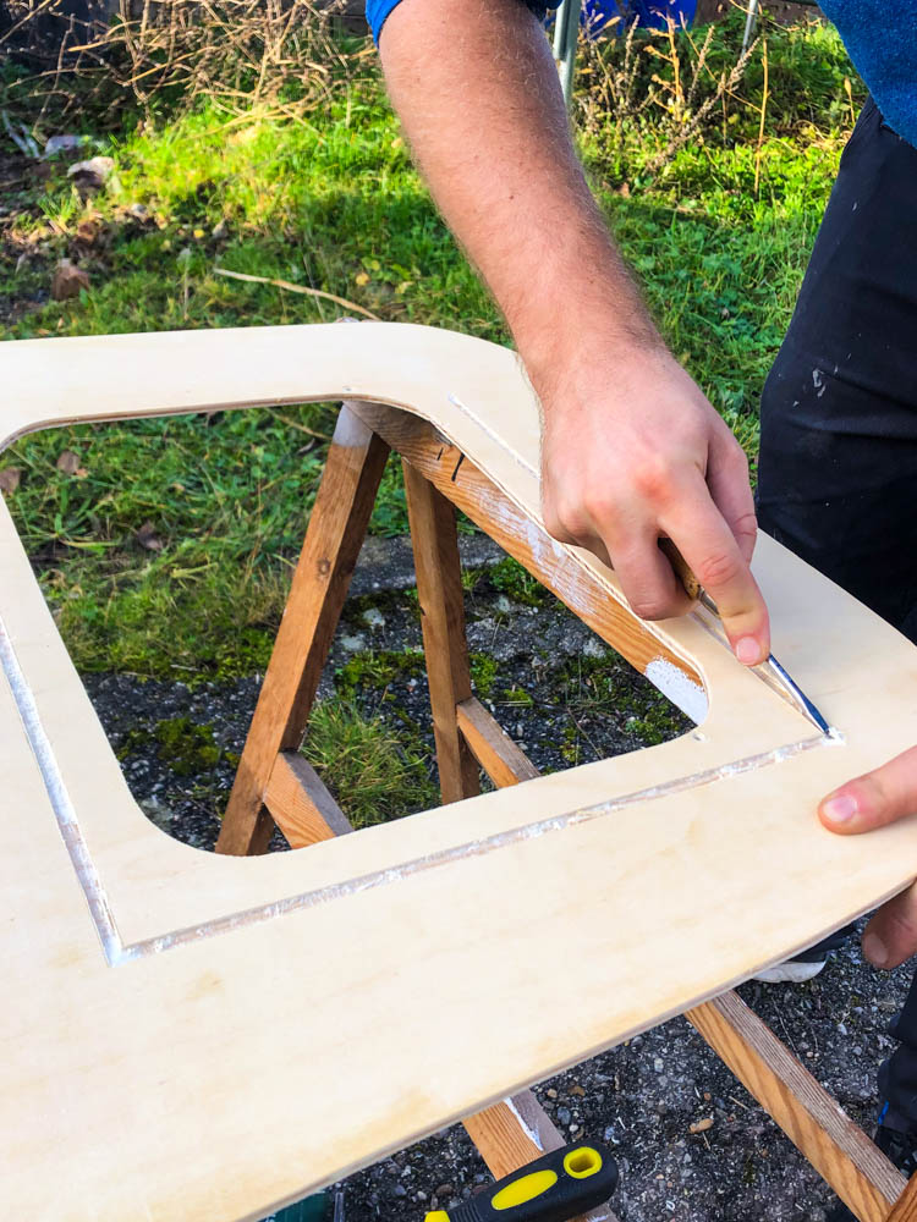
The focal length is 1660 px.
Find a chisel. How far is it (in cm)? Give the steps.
Pixel: (764, 666)
Edge pixels: (659, 541), (828, 735)
Size in pixels = √((828 - 659)² + (735 - 541)²) = 257 px
True size ≈ 13.0 cm
Distance = focal length · true size / size in pixels = 1660 · 13.0 / 257 = 84.0 cm
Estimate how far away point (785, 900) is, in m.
0.736
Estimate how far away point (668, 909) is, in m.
0.725
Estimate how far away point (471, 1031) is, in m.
0.672
